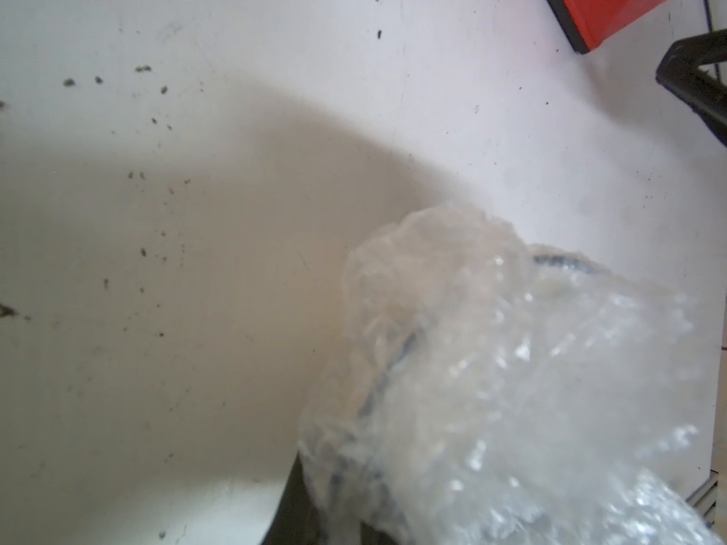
the spot at (450, 156) distance from lens	147 millimetres.
the spot at (370, 476) distance from lens	71 millimetres.
the spot at (288, 233) distance from lens	105 millimetres.
the spot at (623, 122) distance from lens	255 millimetres.
the spot at (505, 46) distance from lens	168 millimetres.
the spot at (613, 144) distance from lens	246 millimetres.
the spot at (38, 504) depth value	73 millimetres.
the spot at (505, 46) ↔ the spot at (613, 144) distance	139 millimetres.
